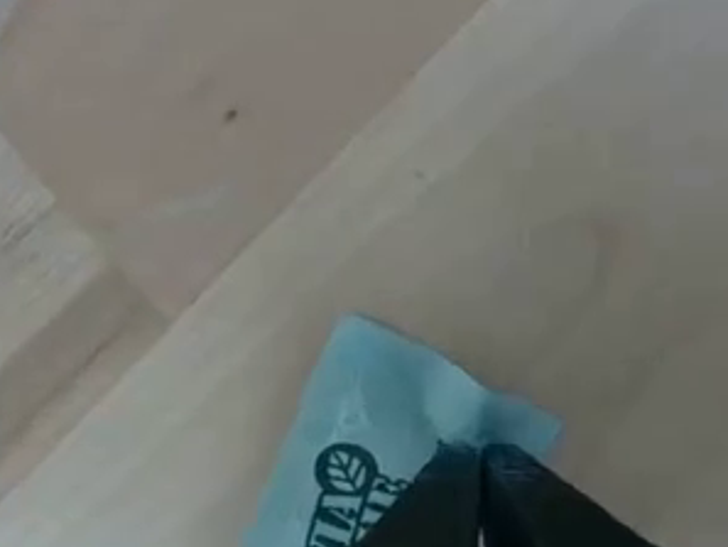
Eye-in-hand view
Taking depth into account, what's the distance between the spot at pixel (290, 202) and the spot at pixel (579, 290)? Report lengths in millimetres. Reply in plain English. The distance is about 36mm.
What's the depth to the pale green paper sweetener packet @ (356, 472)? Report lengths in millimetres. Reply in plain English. That's 101mm.
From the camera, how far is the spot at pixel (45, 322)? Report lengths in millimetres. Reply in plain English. I'd estimate 110mm.
